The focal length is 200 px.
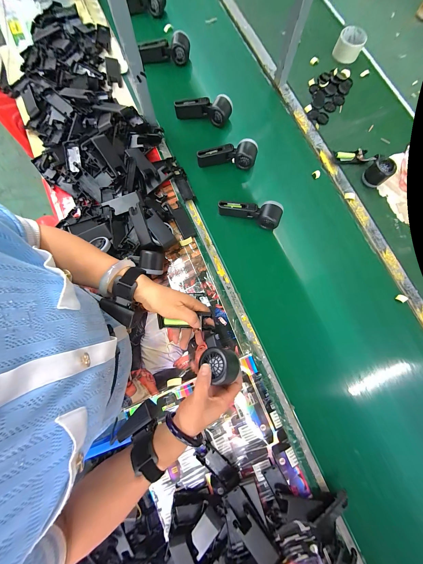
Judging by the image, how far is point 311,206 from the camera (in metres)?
0.631

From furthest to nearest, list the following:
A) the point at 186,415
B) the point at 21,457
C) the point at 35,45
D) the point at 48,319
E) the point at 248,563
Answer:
the point at 35,45, the point at 248,563, the point at 186,415, the point at 48,319, the point at 21,457

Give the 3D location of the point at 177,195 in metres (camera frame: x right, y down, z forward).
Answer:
(-0.097, -0.244, 0.571)

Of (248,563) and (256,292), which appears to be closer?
(248,563)

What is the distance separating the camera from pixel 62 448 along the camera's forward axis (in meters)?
0.189

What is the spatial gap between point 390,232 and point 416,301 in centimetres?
19.3

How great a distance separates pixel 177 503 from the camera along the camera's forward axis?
16.70 inches

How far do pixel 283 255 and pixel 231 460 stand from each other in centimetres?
59.7

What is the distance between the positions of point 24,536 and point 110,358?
0.153m

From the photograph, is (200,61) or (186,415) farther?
(200,61)

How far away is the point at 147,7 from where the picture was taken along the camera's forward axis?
27.47 inches

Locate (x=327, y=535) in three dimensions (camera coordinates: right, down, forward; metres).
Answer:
(0.241, 0.523, 0.420)

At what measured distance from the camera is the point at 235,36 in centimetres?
67.3

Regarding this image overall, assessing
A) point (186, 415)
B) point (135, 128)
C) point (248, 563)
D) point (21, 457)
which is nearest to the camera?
point (21, 457)

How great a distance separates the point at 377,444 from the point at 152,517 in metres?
0.586

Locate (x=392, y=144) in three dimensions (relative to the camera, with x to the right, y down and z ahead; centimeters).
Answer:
(53.9, -41.1, 60.6)

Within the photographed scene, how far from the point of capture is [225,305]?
0.513 m

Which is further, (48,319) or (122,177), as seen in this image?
(122,177)

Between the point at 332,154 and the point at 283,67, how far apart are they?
0.965 ft

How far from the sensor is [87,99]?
1.873 feet

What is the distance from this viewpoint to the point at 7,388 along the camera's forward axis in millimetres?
171

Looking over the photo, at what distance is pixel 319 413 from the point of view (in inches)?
22.43
